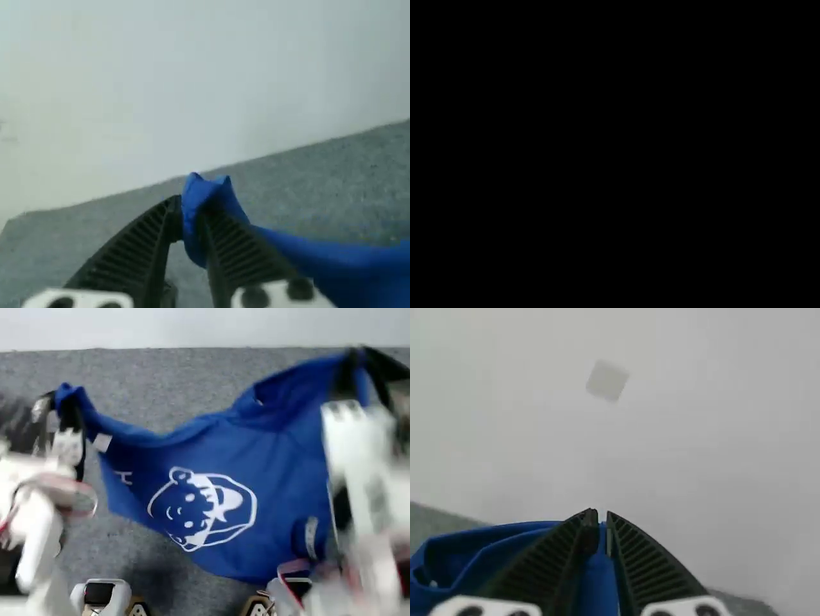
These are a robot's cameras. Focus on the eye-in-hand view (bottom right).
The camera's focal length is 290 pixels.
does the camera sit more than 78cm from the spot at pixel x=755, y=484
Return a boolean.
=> False
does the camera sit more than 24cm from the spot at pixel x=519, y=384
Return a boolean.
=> True
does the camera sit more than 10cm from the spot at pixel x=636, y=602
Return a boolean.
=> False
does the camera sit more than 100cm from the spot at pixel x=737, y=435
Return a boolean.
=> False
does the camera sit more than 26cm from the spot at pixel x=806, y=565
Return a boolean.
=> True
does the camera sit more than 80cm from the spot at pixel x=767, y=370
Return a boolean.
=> False
